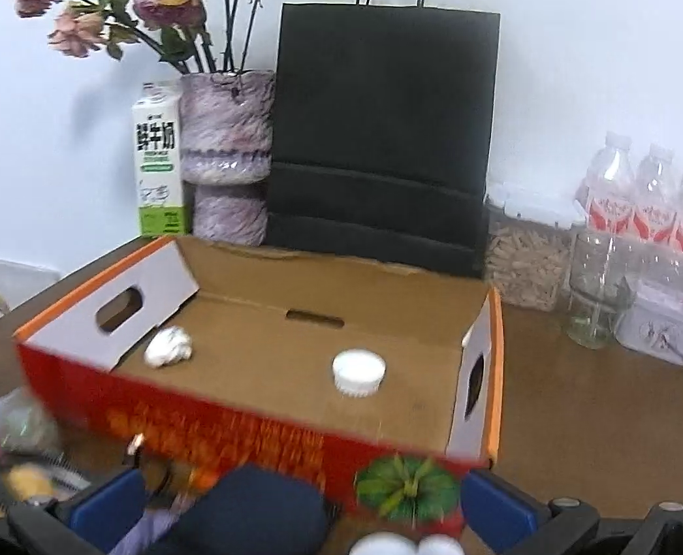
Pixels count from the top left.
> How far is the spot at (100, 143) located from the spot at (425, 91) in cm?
about 61.0 cm
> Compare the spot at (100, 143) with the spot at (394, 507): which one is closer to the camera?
the spot at (394, 507)
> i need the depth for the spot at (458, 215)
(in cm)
about 53.5 cm
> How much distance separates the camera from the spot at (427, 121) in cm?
about 51.2 cm
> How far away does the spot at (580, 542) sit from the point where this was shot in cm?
about 7.0 cm
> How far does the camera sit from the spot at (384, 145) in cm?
about 54.1 cm
